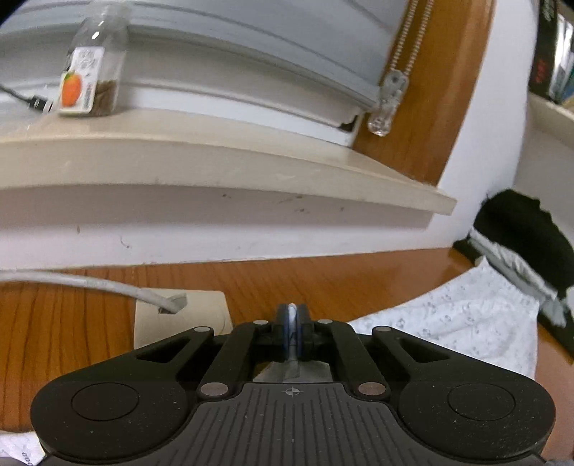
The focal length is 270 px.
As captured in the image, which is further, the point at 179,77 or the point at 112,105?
the point at 179,77

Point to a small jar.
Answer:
[92,72]

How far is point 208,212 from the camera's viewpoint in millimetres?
200

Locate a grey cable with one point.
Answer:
[90, 285]

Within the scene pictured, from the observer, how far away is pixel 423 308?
25.0 cm

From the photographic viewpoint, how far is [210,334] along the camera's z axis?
0.09m

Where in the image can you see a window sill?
[215, 158]

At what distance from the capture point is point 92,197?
14.3 cm

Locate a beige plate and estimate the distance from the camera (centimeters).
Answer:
(179, 319), 16.2 centimeters

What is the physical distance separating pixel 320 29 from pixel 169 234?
0.819 feet

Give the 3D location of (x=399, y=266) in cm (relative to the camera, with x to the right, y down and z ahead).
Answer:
(14.5, 3.2, 34.3)

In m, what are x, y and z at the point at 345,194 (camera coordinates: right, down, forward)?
(0.042, -0.039, 0.209)

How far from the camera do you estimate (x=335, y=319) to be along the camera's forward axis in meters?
0.21

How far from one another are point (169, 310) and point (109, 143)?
0.372 feet

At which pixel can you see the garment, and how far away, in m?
[466, 323], 0.251 m

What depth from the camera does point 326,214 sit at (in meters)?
0.27

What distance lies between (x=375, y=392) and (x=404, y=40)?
375mm

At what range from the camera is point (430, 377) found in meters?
0.06

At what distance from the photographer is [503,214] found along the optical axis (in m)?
0.47

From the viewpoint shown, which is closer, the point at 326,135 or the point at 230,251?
the point at 230,251

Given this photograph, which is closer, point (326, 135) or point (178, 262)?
point (178, 262)

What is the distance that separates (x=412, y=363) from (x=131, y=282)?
0.613 feet
